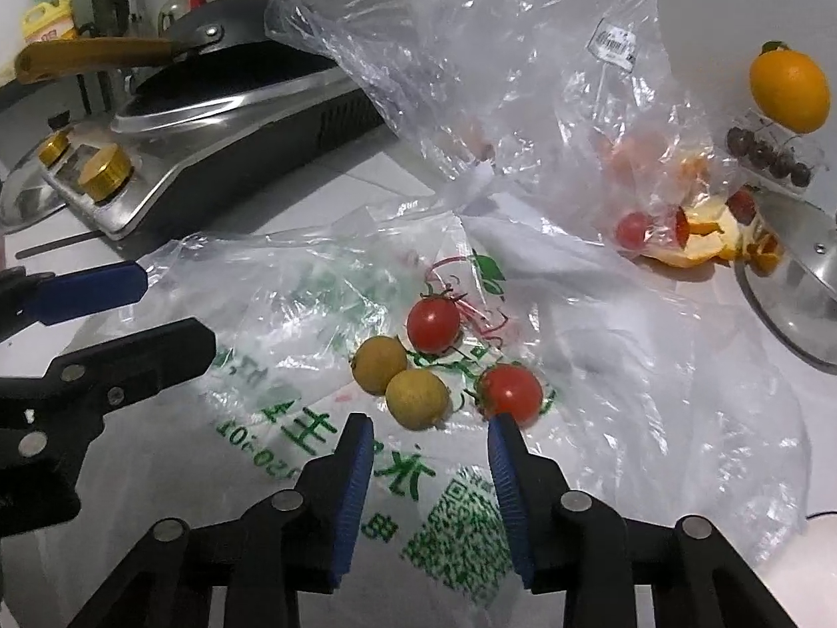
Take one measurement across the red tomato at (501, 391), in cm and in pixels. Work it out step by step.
Physical span ≈ 2.9 cm
Endpoints: (478, 386), (542, 401)
Apparent span = sqrt((542 - 478)^2 + (401 - 386)^2) = 66 px
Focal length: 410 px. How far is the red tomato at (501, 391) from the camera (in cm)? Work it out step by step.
Distance from the camera = focal length * physical span / apparent span = 410 * 2.9 / 66 = 18.0 cm
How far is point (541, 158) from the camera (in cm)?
23.5
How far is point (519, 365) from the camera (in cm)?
18.5
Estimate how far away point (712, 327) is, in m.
0.229
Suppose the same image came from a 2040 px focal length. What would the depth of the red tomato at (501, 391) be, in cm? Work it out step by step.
Distance from the camera = focal length * physical span / apparent span = 2040 * 2.9 / 66 = 89.6 cm
